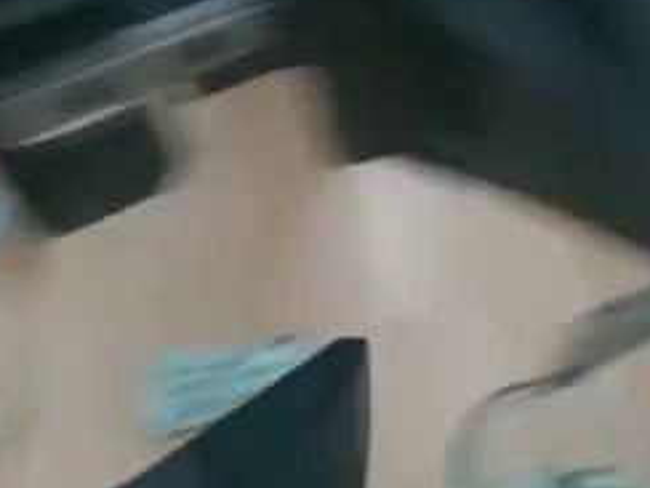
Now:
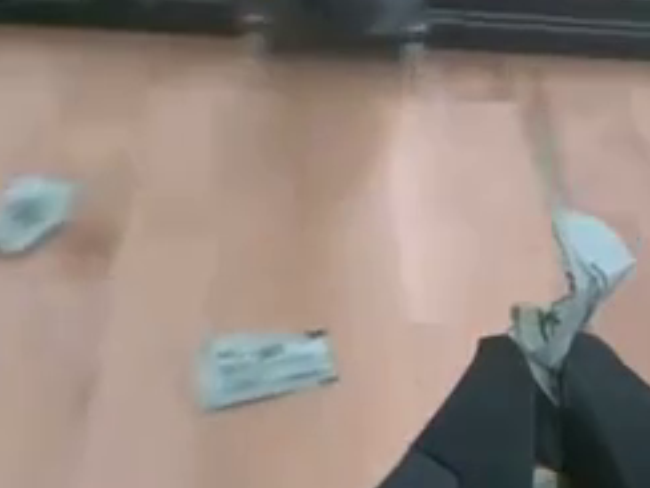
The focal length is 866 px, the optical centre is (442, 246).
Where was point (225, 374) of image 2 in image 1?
[181, 395]
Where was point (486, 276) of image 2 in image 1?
[474, 258]
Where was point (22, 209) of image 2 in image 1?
out of view
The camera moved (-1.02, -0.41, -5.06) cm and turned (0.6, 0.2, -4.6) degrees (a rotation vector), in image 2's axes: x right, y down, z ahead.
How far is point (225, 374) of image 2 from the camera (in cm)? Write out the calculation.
Match in image 1: (181, 395)
Lens distortion: small
Corrected for the turn = (181, 395) rotated by (-0.6, -0.2, 4.6) degrees = (166, 383)
Disparity in x = 166 − 225 = -59 px
Pixels from centre = 166 − 442 = -276 px
Depth = (focal length × move right − pixels from centre × move ahead) ÷ disparity = (866 × (-1.02) − (-276) × (-5.06)) ÷ (-59) = (-883.32 − 1396.56) ÷ (-59) = -2279.88 ÷ (-59) = 38.6 cm
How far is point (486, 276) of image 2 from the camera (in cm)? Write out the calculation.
Match in image 1: (474, 258)
Lens distortion: small
Corrected for the turn = (474, 258) rotated by (-0.6, -0.2, 4.6) degrees = (470, 269)
Disparity in x = 470 − 486 = -16 px
Pixels from centre = 470 − 442 = 28 px
Depth = (focal length × move right − pixels from centre × move ahead) ÷ disparity = (866 × (-1.02) − 28 × (-5.06)) ÷ (-16) = (-883.32 − (-141.68)) ÷ (-16) = -741.64 ÷ (-16) = 46.4 cm
